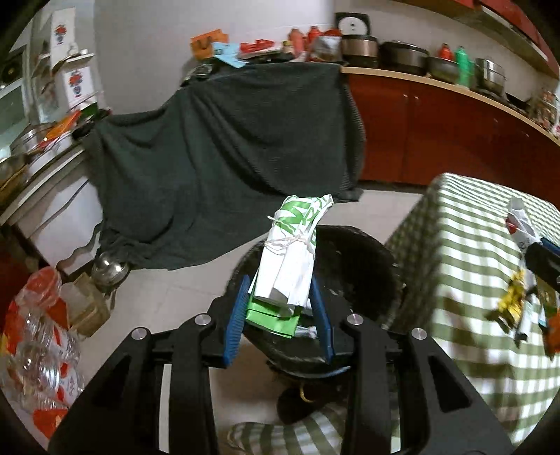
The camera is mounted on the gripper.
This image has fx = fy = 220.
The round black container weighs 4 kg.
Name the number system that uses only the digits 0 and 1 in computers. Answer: Binary
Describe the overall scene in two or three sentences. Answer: A gripper with blue-tipped fingers holds a crumpled green and white item above a round black container in a cluttered kitchen-like room. A checked cloth covers a table on the right, and a large dark cloth is draped over something behind the container. Pots, bottles and other items sit on a counter at the back, with more clutter along the left side.
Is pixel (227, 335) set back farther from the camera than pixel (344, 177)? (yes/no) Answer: no
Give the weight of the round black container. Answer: 4 kg
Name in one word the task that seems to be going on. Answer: Disposal
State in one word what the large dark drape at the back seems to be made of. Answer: Fabric
